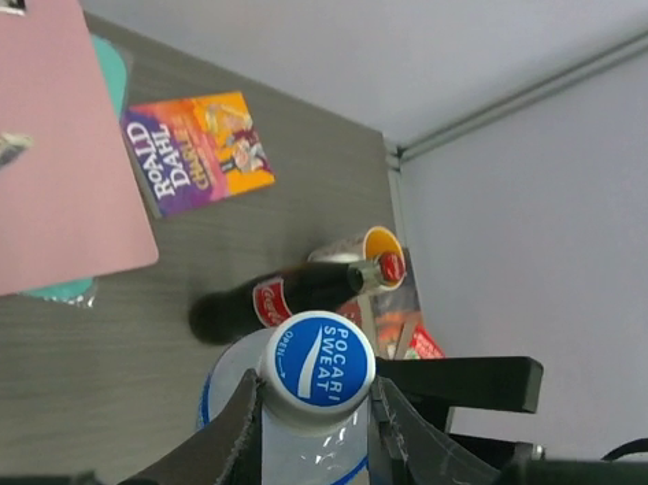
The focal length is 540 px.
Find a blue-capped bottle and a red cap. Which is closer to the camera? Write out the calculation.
Blue-capped bottle: at (313, 361), depth ≈ 13.4 cm
Red cap: at (392, 265), depth ≈ 49.2 cm
Comparison: 13.4 < 49.2
Closer to the camera: blue-capped bottle
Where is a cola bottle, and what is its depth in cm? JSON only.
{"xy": [263, 302], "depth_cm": 54.0}
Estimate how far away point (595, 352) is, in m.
0.83
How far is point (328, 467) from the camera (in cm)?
15.3
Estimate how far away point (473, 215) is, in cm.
97.5
